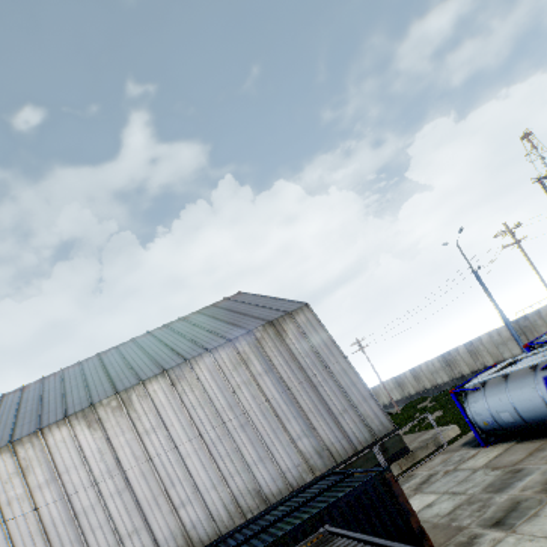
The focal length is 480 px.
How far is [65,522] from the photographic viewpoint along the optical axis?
73.6ft

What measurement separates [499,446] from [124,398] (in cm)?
1942

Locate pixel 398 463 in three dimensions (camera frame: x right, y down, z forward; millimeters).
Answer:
(6920, 10660, 25290)

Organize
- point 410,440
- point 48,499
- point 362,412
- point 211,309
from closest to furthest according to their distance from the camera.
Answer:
point 48,499
point 362,412
point 410,440
point 211,309

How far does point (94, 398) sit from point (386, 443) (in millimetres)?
17002

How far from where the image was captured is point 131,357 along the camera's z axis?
109 feet

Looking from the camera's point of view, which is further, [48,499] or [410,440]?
[410,440]

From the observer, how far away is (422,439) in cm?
2803

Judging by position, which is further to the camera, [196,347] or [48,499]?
[196,347]

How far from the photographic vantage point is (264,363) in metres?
28.6

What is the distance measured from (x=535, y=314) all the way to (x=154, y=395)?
95.9 feet

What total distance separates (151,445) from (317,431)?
919 centimetres

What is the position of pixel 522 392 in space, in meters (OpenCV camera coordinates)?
(9.63, 4.74, 18.02)

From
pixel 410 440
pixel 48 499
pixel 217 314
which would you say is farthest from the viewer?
pixel 217 314

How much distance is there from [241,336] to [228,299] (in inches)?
491

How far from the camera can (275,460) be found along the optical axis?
82.7ft

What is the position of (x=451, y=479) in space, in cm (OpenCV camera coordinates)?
(750, 881, 1913)

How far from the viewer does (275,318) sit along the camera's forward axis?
1206 inches

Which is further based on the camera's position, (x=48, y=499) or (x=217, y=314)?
(x=217, y=314)

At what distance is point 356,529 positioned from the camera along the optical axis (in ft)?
39.9

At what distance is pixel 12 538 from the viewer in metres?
21.8

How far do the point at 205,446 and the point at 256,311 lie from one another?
452 inches

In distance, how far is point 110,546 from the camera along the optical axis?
21947 mm
